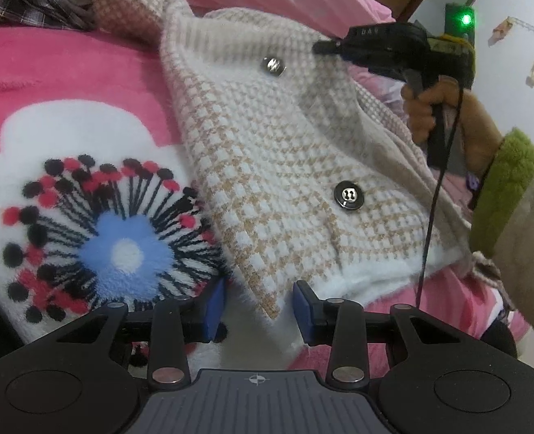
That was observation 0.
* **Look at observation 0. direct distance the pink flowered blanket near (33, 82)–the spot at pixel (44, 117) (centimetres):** 5.1
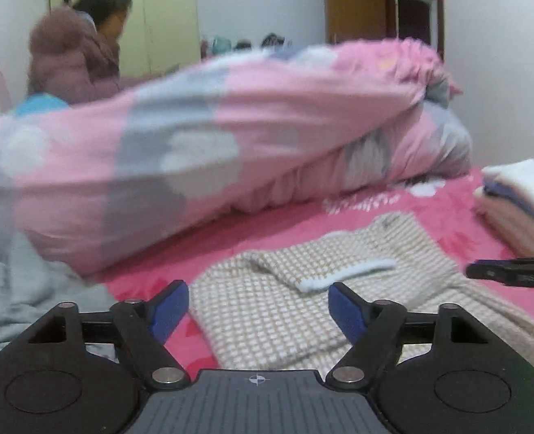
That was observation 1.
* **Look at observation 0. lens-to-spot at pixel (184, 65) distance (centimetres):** 23.1
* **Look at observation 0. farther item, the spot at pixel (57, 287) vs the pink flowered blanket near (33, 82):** pink flowered blanket near (33, 82)
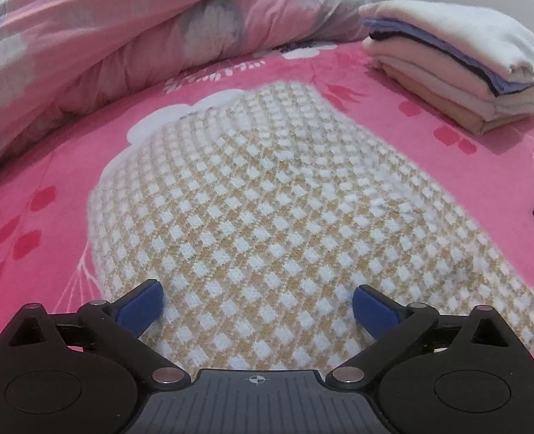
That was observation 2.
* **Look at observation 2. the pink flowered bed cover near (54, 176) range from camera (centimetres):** 37.2
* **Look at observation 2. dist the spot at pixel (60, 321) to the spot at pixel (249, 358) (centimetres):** 8.0
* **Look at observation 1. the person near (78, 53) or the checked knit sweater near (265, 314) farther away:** person
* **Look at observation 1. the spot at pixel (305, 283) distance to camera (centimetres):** 43.9
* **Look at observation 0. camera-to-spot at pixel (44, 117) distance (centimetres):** 14.3
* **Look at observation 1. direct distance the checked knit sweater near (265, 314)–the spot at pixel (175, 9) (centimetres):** 202.7
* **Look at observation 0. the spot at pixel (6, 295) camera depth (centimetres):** 9.6
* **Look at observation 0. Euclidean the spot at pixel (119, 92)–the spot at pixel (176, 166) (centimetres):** 9.6
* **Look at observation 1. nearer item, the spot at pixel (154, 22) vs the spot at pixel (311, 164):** spot at pixel (311, 164)
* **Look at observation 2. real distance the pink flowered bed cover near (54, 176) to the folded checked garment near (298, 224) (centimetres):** 39.7
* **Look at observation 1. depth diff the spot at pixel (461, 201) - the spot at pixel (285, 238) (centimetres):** 9.6
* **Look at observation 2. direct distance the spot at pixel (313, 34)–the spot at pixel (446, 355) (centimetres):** 73.1
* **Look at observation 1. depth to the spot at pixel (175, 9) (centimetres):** 161.2
